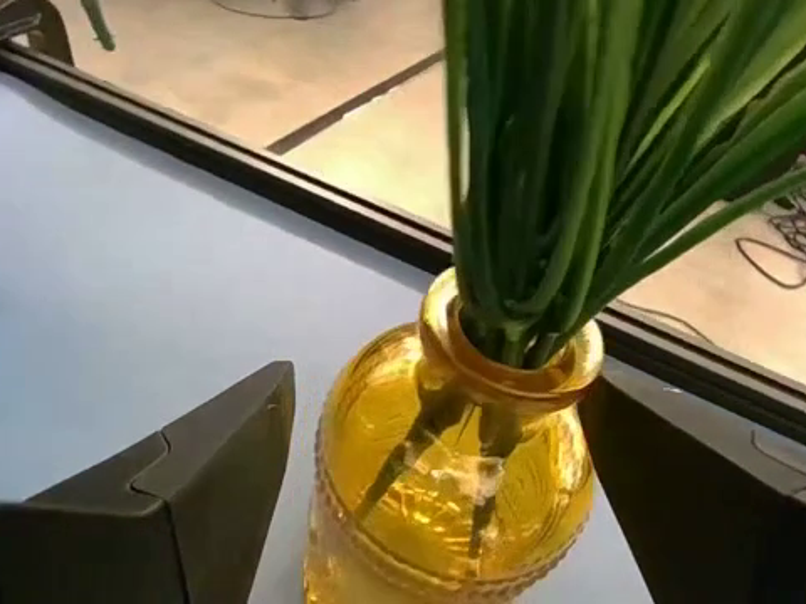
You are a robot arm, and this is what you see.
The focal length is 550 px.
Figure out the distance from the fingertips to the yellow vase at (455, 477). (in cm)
1.7cm
